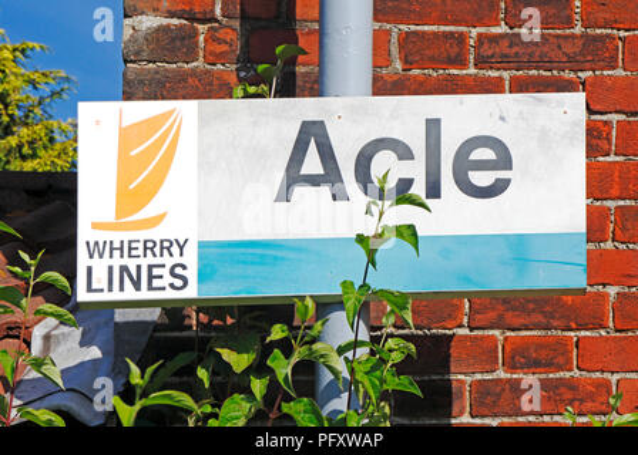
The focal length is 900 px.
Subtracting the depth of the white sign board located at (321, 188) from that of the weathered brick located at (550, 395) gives 1.0 feet.
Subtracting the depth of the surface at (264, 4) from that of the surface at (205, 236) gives -1.0 feet.
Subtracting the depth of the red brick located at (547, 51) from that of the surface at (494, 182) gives -1.0 feet.
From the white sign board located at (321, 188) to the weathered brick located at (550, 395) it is 1.9 feet.
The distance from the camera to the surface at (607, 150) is 4.8 feet.
